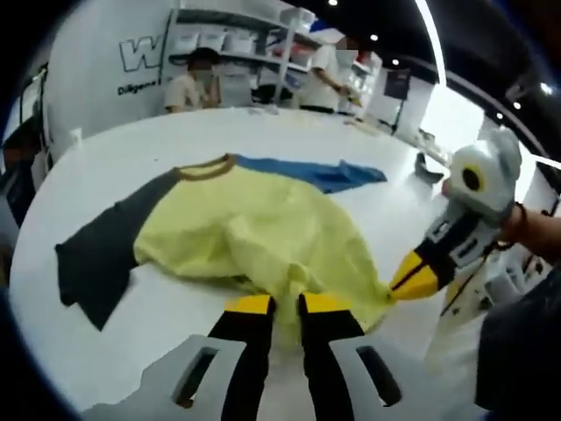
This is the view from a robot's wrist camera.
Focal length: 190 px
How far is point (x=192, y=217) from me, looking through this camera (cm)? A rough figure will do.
around 24 cm
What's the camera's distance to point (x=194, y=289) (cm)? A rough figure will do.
around 17 cm
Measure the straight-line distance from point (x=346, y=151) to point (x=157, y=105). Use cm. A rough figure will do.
around 235 cm
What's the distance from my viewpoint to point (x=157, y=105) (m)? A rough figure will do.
around 1.65 m
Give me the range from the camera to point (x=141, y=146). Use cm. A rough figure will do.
around 40 cm
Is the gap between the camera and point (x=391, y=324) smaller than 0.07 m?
no
